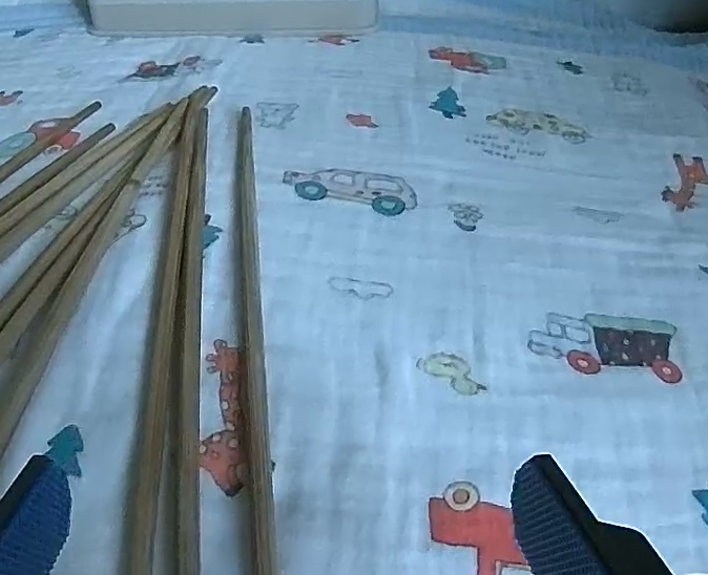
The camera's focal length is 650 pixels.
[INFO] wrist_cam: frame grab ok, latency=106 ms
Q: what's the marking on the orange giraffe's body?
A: pale spots
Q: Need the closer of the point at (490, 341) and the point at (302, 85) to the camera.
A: the point at (490, 341)
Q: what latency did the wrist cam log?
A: The wrist cam logged a latency of 106 ms.
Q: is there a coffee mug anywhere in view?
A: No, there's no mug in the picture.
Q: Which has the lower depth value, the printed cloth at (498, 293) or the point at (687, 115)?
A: the printed cloth at (498, 293)
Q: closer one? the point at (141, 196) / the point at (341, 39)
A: the point at (141, 196)
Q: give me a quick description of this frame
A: Several thin wooden sticks, probably chopsticks, lie on the left of a pale cloth printed with vehicles, animals and trees, with gripper fingers at the bottom corners and the edge of a light-coloured object at the top.
